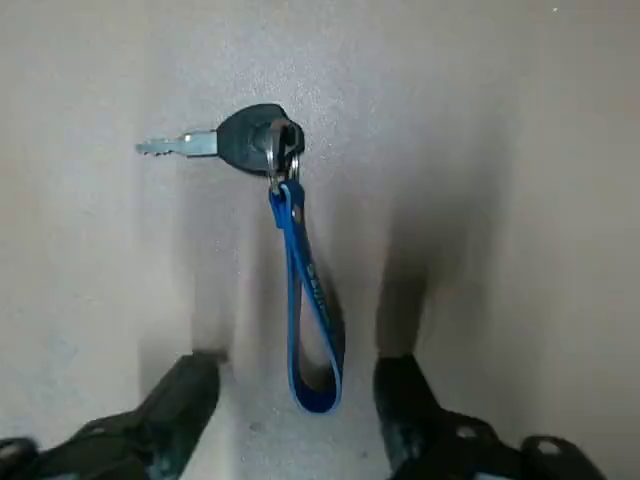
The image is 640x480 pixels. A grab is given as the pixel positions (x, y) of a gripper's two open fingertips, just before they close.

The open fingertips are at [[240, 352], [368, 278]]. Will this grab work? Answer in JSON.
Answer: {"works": true}

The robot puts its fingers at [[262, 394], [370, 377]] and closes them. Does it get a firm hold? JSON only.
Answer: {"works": false, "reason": "off_balance"}

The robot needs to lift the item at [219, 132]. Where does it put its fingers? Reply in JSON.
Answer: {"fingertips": [[245, 272], [358, 255]]}

